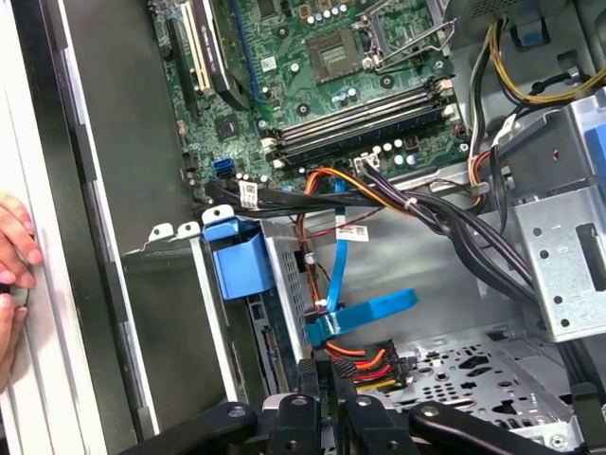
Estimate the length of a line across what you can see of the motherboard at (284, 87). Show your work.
Real size ≈ 25.3 cm
Edge pixels: (173, 103), (450, 64)
Size in pixels = √((450 - 173)² + (103 - 64)²) = 280 px
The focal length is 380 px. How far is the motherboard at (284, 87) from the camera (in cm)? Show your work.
Depth = focal length · real size / size in pixels = 380 · 25.3 / 280 = 34.3 cm
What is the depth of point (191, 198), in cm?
34.6
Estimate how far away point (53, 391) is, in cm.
39.8
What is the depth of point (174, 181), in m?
0.323
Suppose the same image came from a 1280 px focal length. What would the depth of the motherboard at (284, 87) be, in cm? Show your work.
Depth = focal length · real size / size in pixels = 1280 · 25.3 / 280 = 115.7 cm
